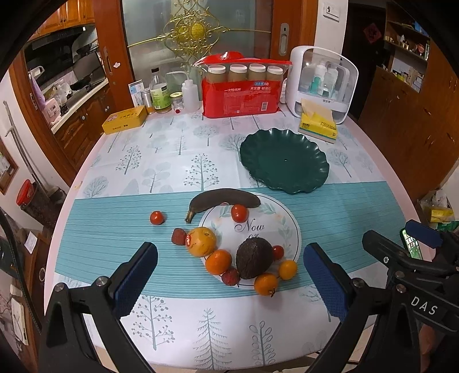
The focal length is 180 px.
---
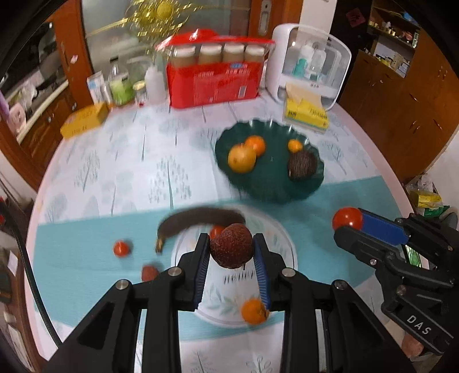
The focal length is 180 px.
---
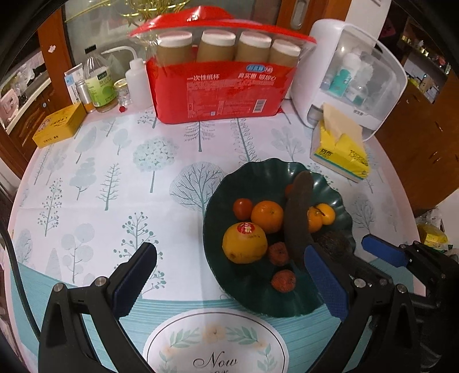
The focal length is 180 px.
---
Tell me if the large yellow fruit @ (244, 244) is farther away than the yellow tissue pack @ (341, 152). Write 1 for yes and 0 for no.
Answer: 0
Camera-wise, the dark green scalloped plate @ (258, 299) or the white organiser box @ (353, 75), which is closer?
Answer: dark green scalloped plate
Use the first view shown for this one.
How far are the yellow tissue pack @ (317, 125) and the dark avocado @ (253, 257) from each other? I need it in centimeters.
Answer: 47.0
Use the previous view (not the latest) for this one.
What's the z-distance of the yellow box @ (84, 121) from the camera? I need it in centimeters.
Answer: 39.6
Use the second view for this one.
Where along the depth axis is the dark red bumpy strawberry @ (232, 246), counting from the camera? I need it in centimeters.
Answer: 10.6
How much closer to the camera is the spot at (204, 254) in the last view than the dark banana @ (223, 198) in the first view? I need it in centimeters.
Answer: 12.5
